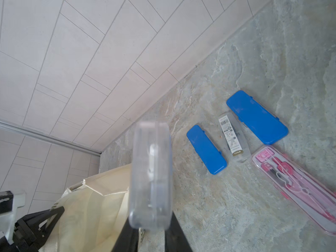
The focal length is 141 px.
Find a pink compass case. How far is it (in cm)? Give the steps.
Location: (303, 192)
Opposite edges: (295, 202), (314, 179)
Apparent size = sqrt((314 - 295)**2 + (202 - 179)**2) = 30 px
True size ~ 5.1 cm
Distance from the camera = focal length * true size / apparent size = 141 * 5.1 / 30 = 24.0 cm
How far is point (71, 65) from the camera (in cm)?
55.6
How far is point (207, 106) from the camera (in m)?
0.475
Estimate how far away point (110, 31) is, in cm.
47.7
